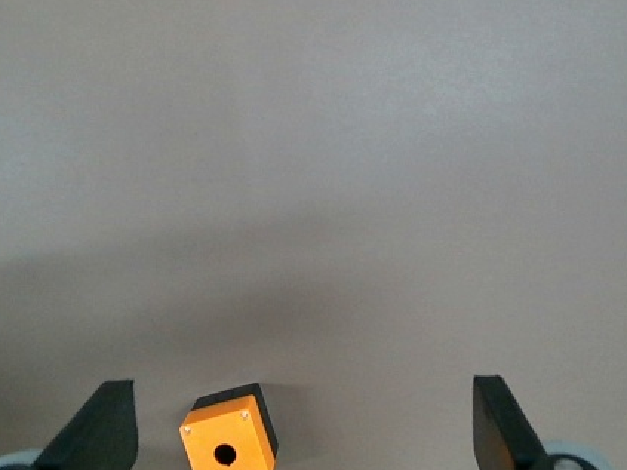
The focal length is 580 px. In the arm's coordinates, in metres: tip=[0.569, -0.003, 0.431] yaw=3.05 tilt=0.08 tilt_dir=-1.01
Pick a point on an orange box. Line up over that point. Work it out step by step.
Orange box: pixel (229, 439)
Spot straight below the gripper: (348, 214)
Error right in the image: about -0.115 m
Error up in the image: about -0.210 m
Image right, in the arm's axes = (cos(yaw), sin(yaw)) = (cos(3.05), sin(3.05)) = (-0.996, 0.091)
Image up, in the arm's axes = (-sin(yaw), cos(yaw)) = (-0.091, -0.996)
Move = error right * image right + error up * image up = -0.115 * (-0.996, 0.091) + (-0.210) * (-0.091, -0.996) = (0.134, 0.199) m
Goal = tip + move = (0.569, -0.003) + (0.134, 0.199) = (0.703, 0.196) m
Length of the move = sqrt(0.134^2 + 0.199^2) = 0.240 m
Lined up to begin with (within 0.02 m)? 0.240 >= 0.02, so no
